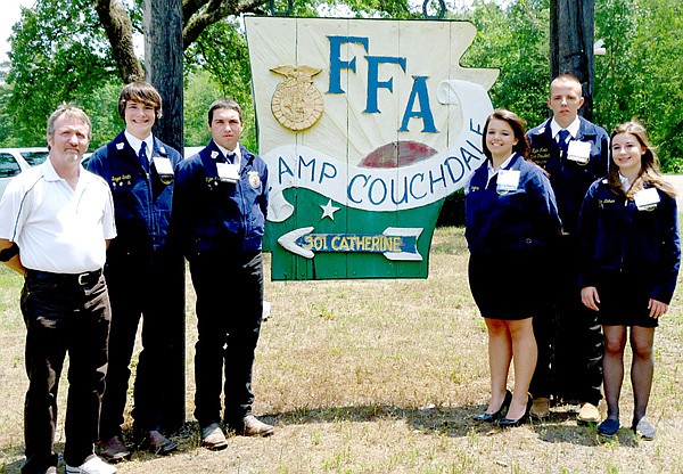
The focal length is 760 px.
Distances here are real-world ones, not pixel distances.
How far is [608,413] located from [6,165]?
1510 centimetres

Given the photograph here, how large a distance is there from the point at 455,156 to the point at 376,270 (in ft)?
2.84

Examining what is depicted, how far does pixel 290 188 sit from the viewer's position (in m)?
4.60

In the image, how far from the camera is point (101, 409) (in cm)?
395

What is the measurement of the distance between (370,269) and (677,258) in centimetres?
173

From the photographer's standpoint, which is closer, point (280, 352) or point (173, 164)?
point (173, 164)

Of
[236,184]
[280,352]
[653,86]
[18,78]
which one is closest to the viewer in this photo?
[236,184]

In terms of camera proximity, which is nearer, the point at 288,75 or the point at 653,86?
the point at 288,75

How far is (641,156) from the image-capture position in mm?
4062

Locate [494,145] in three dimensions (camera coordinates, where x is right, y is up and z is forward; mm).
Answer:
(832, 498, 4137)

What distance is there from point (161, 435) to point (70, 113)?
1768mm

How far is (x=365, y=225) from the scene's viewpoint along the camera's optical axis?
15.4 ft

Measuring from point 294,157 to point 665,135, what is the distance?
92.7 ft

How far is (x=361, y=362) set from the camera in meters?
6.06

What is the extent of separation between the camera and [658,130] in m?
28.5

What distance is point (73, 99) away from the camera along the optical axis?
58.5 feet

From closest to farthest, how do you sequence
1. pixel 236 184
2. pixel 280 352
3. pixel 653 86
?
pixel 236 184
pixel 280 352
pixel 653 86

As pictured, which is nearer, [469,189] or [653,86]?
[469,189]

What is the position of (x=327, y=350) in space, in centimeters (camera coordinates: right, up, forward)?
(-12, -97, 649)

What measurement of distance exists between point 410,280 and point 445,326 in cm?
258

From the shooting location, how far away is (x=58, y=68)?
51.8 feet

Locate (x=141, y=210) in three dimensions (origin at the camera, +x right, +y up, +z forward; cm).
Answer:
(-99, 13, 377)

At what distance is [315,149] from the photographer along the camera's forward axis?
4.61 metres
